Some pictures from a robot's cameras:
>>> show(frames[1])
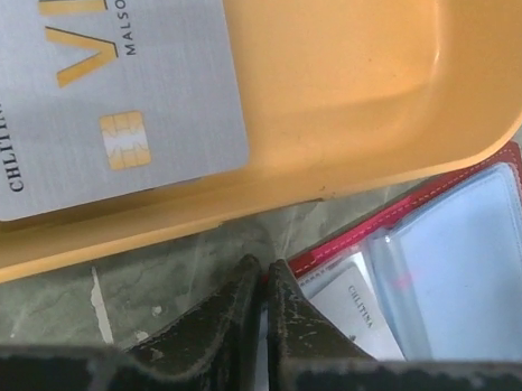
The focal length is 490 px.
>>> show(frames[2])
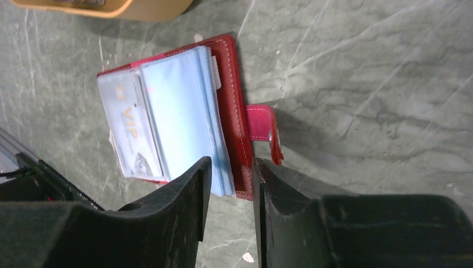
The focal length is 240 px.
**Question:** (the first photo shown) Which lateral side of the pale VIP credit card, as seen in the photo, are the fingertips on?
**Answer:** Right

